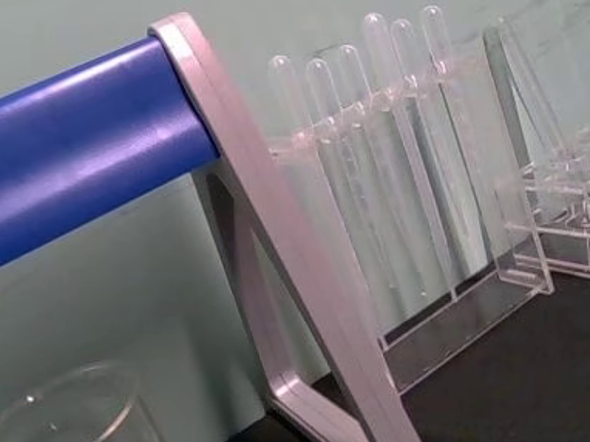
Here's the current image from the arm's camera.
the surface at <532, 258> depth estimate: 0.56m
the surface at <5, 317> depth estimate: 0.42m
the surface at <485, 373> depth estimate: 0.46m
